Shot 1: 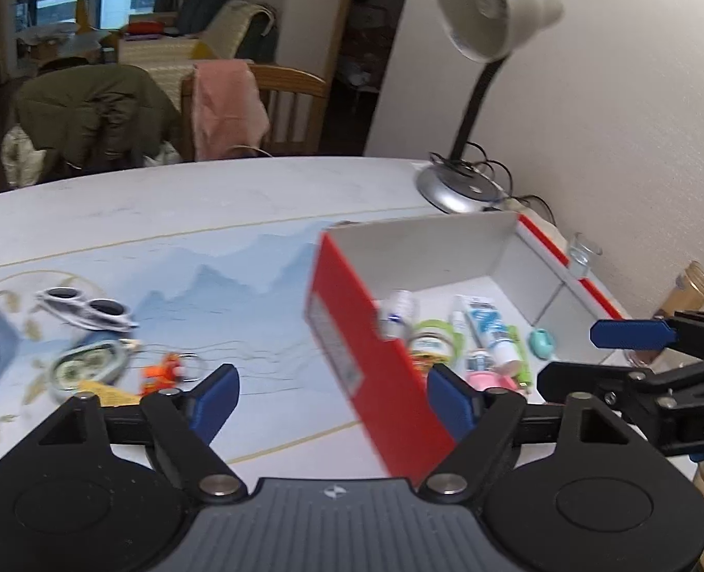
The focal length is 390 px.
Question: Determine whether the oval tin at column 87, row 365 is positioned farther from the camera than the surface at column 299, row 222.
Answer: no

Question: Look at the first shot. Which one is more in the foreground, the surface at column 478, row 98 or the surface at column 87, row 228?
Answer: the surface at column 87, row 228

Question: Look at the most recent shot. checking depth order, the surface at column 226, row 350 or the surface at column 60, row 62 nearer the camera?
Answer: the surface at column 226, row 350

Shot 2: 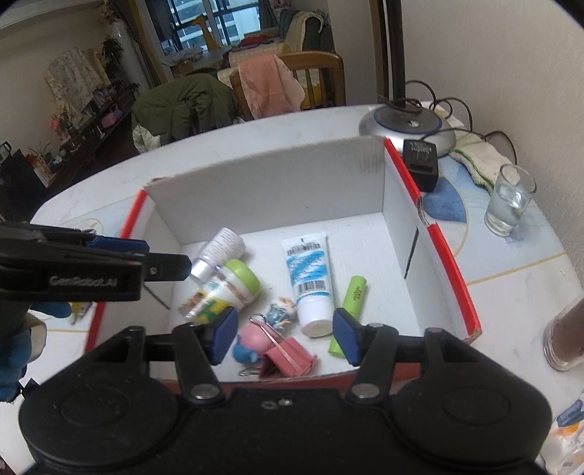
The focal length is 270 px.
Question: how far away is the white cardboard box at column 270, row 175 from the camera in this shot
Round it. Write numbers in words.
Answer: twenty-nine centimetres

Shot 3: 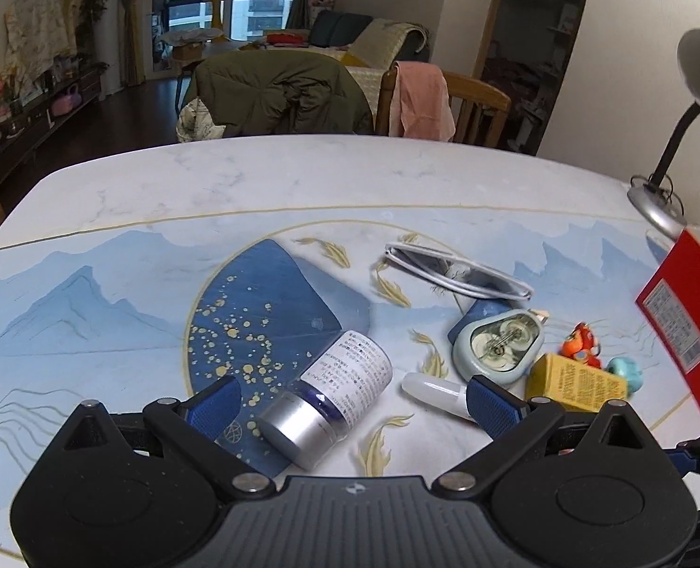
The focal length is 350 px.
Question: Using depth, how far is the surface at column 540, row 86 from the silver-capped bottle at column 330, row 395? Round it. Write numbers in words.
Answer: three hundred eighty-nine centimetres

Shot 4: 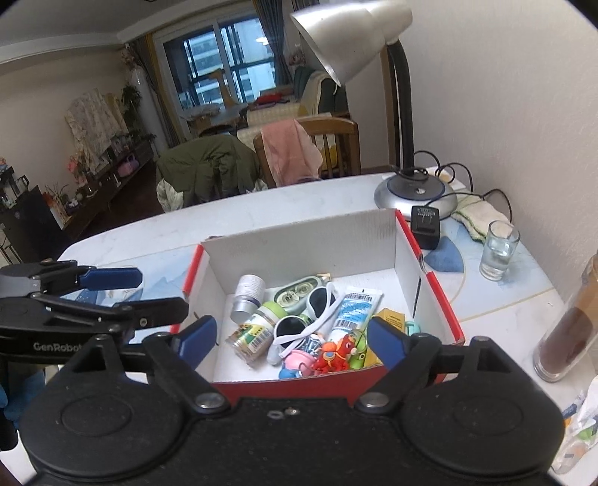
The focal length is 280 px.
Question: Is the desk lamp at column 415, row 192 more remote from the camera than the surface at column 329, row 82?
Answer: no

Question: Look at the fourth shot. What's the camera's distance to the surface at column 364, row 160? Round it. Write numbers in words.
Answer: two hundred twenty-one centimetres

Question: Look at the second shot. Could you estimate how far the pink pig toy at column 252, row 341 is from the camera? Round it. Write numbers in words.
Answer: twenty-three centimetres

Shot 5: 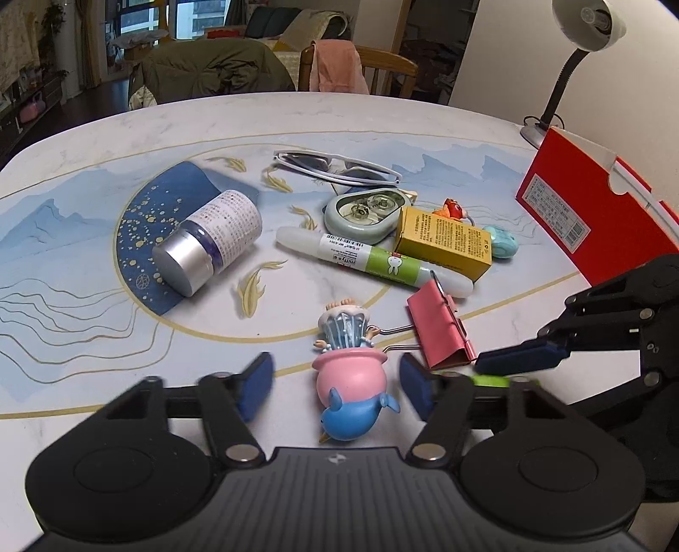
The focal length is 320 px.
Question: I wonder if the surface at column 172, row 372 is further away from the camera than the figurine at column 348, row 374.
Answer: yes

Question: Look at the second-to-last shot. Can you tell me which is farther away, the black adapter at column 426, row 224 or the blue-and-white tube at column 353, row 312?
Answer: the black adapter

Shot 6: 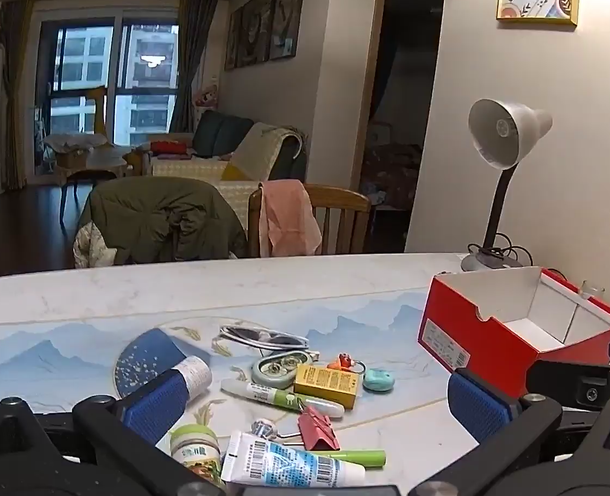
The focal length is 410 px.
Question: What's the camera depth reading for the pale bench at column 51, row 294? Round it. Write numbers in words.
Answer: sixty-one centimetres

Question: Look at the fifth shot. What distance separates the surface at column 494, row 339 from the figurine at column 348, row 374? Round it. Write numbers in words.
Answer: thirteen centimetres

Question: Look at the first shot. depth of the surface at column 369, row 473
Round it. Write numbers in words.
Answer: thirty centimetres

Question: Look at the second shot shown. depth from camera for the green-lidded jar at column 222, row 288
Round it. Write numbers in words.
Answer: twenty-six centimetres

